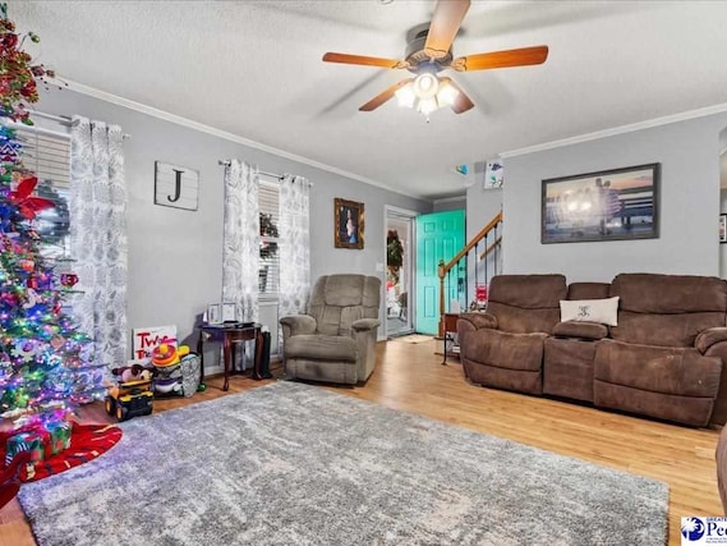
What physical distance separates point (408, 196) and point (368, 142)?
8.74ft

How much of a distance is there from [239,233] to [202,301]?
2.58ft

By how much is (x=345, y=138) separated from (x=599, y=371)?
3.16 meters

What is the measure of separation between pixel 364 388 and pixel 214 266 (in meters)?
1.94

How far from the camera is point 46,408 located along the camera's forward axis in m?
2.13

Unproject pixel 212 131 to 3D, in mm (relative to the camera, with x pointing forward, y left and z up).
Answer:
(3893, 1521, 1428)

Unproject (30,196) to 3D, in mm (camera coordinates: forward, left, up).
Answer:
(2149, 1868, 429)

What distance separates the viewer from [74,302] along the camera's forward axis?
2.93 m

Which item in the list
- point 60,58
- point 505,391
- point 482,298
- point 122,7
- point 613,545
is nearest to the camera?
point 613,545

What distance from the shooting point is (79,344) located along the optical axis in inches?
90.4

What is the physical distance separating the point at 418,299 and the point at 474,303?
217 cm

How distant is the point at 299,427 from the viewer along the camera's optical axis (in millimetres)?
2554

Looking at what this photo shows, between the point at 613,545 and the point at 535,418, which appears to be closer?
the point at 613,545

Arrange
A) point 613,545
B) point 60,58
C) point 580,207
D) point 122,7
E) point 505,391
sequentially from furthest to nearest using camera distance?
1. point 580,207
2. point 505,391
3. point 60,58
4. point 122,7
5. point 613,545

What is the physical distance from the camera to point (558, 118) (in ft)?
11.7

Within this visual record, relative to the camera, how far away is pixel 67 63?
2.66 metres

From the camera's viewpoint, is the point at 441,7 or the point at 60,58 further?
the point at 60,58

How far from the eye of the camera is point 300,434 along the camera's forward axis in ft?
8.04

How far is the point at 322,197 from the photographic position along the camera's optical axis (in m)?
5.18

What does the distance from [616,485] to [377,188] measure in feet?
16.1

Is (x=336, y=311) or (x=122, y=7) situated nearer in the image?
(x=122, y=7)

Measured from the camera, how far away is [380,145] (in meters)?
4.31

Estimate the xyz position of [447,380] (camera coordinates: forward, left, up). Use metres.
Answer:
(3.83, -0.82, -1.05)
